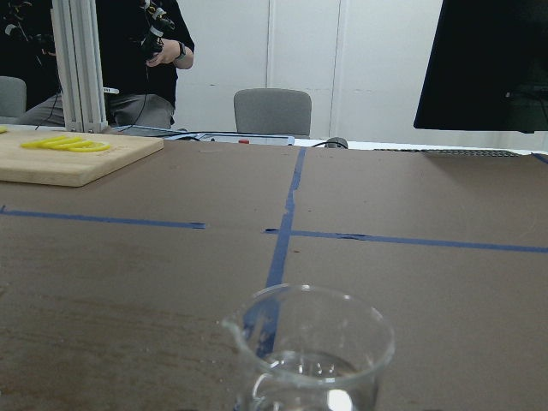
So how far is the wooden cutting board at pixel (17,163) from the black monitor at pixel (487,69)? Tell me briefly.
Around 30.3 in, point to point.
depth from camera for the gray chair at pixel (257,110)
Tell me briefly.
About 84.3 in.
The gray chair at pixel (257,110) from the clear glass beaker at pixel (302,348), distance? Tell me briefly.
Roughly 79.8 in in a straight line.
